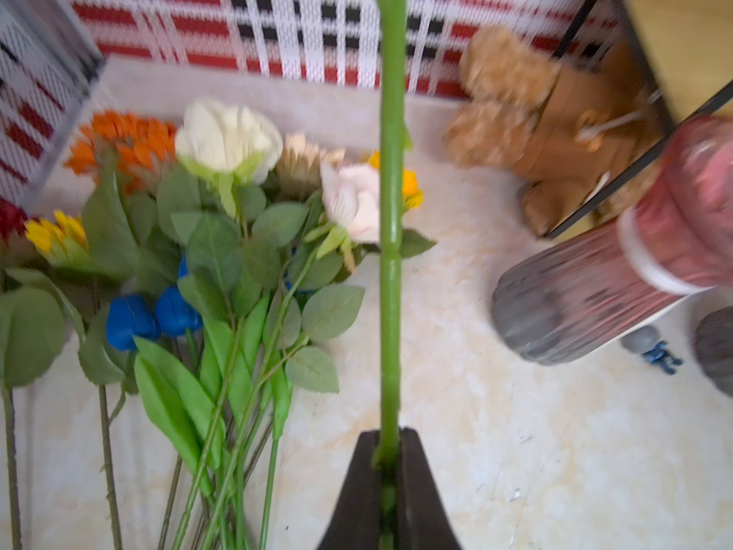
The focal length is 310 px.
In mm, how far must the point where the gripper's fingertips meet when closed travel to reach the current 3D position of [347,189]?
203

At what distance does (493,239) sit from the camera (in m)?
0.367

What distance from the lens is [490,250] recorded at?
362mm

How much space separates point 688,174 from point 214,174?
12.54 inches

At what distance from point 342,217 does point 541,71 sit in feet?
0.855

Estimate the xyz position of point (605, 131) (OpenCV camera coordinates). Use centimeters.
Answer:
(25.1, -14.1, 30.6)

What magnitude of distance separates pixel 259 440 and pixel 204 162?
0.229 meters

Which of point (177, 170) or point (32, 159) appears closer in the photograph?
point (177, 170)

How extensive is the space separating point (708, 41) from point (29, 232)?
59.9 centimetres

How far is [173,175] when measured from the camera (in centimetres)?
28.6

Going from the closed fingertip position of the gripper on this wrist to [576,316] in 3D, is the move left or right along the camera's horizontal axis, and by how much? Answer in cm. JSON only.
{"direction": "right", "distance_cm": 15.7}

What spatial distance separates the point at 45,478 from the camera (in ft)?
0.853

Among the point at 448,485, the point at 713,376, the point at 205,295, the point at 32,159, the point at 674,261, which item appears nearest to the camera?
the point at 674,261

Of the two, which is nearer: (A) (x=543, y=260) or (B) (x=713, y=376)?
(A) (x=543, y=260)

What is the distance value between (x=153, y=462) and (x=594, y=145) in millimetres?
500

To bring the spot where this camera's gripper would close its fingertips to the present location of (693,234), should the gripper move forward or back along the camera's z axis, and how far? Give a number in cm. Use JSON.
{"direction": "forward", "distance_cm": 4.2}

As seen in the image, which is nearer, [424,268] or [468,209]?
[424,268]

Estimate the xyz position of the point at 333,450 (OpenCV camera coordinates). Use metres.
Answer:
(-0.029, 0.147, 0.280)

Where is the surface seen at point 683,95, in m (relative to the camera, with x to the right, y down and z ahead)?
(0.245, -0.130, 0.221)

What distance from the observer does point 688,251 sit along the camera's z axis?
0.146 meters

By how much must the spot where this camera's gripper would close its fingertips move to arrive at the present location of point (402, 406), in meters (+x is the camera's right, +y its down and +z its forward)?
(0.030, 0.068, 0.201)

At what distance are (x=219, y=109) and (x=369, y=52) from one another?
0.275 m

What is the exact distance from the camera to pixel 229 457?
0.826 ft

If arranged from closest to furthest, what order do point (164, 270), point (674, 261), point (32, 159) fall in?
point (674, 261) → point (164, 270) → point (32, 159)

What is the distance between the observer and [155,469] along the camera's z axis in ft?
0.877

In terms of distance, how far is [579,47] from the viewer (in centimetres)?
41.3

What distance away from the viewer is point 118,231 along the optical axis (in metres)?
0.285
